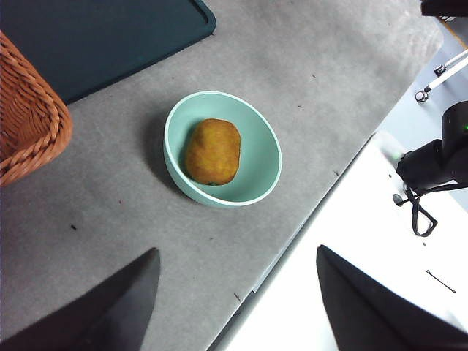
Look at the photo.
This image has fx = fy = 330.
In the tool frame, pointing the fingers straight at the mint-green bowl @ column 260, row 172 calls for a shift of 2 centimetres to the right and 5 centimetres down.
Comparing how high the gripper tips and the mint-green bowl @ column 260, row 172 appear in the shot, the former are lower.
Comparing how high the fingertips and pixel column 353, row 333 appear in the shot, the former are higher.
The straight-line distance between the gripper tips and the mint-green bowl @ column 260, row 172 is 22 centimetres.
